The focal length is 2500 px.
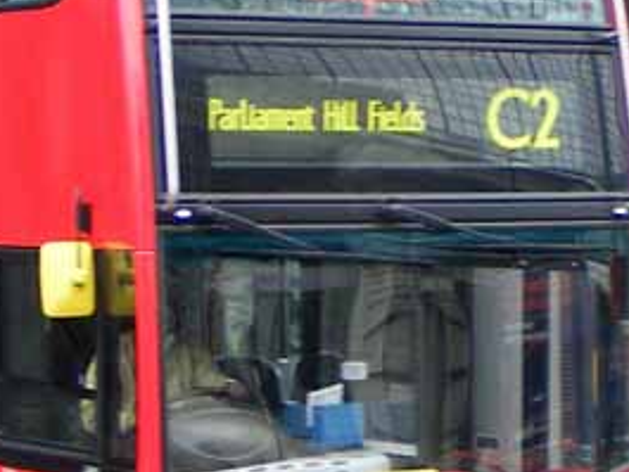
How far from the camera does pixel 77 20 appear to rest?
9.49 metres

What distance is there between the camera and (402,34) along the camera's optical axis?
9629 mm

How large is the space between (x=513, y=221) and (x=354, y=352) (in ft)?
2.79

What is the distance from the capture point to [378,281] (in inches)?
374

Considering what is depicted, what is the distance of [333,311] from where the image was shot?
939 centimetres

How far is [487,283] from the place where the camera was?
383 inches

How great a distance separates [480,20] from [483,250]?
912 mm

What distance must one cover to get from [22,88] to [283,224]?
134 centimetres

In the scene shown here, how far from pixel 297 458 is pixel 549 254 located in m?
1.35

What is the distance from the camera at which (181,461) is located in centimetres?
907

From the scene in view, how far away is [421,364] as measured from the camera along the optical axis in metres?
9.52

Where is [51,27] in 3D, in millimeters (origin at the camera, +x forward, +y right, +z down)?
(9695, -1026, -816)

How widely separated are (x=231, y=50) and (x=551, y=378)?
5.99 feet

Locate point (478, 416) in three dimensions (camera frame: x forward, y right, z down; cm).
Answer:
(965, 63, 69)

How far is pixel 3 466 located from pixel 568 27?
287cm

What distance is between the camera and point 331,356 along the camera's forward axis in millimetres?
9360

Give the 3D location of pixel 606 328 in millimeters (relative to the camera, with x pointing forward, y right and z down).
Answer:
(9987, 1150, 366)

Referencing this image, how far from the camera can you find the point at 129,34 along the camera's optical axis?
30.0 feet
